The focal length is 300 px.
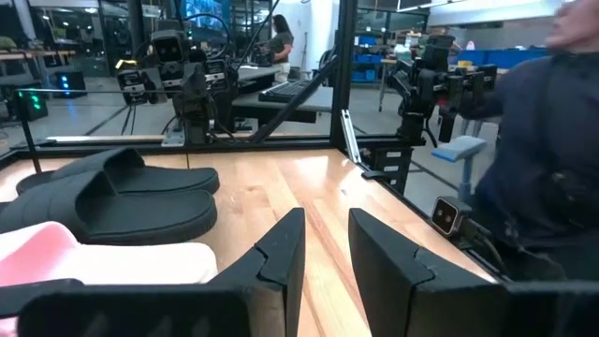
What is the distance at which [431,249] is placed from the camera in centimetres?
40.5

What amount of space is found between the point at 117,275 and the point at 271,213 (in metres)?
0.258

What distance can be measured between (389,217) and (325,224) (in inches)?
4.25

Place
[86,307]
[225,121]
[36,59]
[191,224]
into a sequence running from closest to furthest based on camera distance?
[86,307] → [191,224] → [225,121] → [36,59]

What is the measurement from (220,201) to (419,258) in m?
0.461

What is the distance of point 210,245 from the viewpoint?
15.38 inches

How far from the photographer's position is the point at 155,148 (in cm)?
71.3

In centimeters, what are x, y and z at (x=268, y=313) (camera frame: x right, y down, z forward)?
(-0.5, 2.0, 4.3)

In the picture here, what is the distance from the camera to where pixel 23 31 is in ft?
14.109

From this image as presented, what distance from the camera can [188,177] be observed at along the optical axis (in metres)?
0.411

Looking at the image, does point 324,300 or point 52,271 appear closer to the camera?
point 52,271

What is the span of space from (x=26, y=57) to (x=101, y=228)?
5845 millimetres

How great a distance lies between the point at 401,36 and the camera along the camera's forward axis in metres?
4.443

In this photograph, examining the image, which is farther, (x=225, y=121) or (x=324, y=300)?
(x=225, y=121)

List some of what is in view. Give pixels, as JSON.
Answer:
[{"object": "person", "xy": [552, 168]}]

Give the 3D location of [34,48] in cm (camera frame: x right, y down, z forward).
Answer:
(-394.4, -180.9, 441.6)

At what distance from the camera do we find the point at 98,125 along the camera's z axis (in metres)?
3.850

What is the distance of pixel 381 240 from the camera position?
7.9 centimetres
